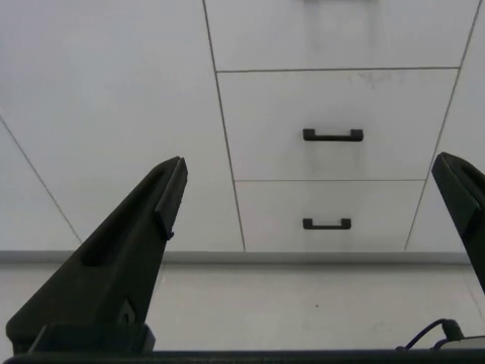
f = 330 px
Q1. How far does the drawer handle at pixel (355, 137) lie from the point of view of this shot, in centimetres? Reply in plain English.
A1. In camera coordinates, the drawer handle at pixel (355, 137) has a depth of 57.1 cm.

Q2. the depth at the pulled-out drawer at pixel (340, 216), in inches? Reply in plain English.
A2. The pulled-out drawer at pixel (340, 216) has a depth from the camera of 28.2 in.

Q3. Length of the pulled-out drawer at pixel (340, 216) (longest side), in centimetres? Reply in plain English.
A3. The real-world length of the pulled-out drawer at pixel (340, 216) comes to approximately 37.2 cm.

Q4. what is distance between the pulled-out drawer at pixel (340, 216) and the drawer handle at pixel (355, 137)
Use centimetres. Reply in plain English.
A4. The pulled-out drawer at pixel (340, 216) and the drawer handle at pixel (355, 137) are 20.8 cm apart.

